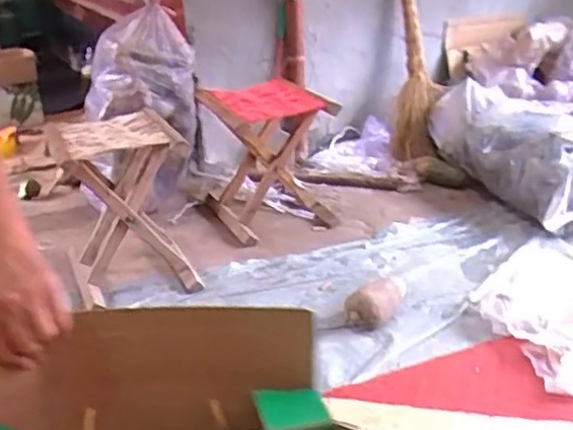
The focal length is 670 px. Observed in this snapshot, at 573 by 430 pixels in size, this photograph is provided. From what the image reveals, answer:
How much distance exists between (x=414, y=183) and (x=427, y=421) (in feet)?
3.445

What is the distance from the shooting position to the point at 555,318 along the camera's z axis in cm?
125.3

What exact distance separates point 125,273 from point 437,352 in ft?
2.526

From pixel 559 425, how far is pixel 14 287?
0.825 meters

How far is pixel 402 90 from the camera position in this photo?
2.296 m

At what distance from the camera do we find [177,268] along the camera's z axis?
150.6 cm

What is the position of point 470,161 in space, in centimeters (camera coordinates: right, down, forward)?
(52.5, -15.1, 195.6)

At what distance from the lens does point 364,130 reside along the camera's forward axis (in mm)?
2221

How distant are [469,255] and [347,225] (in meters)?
0.348

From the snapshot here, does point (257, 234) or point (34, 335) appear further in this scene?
point (257, 234)

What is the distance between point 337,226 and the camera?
1.798 m

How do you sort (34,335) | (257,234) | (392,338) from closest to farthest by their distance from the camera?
(34,335) < (392,338) < (257,234)

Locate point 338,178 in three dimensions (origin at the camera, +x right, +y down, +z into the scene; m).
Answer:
(0.156, -0.108, 2.045)

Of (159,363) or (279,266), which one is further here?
(279,266)

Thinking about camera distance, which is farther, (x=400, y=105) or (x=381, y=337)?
(x=400, y=105)

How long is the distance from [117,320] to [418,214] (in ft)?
4.076

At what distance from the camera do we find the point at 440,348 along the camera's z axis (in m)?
1.244

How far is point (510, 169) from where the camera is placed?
1877 millimetres

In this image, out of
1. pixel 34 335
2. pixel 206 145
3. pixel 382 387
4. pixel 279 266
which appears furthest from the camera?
pixel 206 145

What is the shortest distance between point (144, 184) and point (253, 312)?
0.827 metres

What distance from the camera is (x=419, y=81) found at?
7.357 ft

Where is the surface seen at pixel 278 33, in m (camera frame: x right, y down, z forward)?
(-0.026, -0.560, 2.113)

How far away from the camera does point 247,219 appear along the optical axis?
5.829 ft
